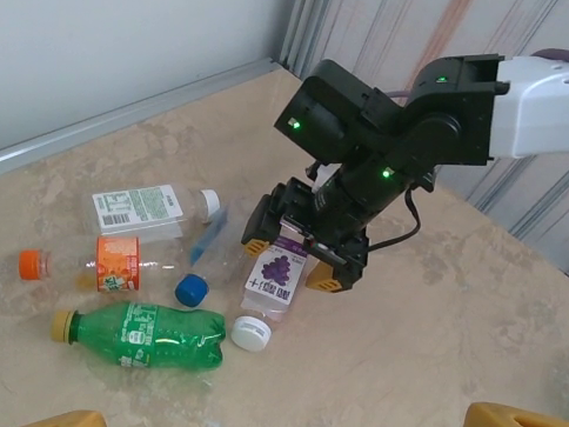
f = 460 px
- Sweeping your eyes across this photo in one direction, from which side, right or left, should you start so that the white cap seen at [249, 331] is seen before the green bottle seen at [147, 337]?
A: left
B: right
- B
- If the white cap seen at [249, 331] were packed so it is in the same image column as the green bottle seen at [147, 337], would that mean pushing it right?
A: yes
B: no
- B
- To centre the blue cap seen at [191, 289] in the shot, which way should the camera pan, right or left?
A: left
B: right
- A
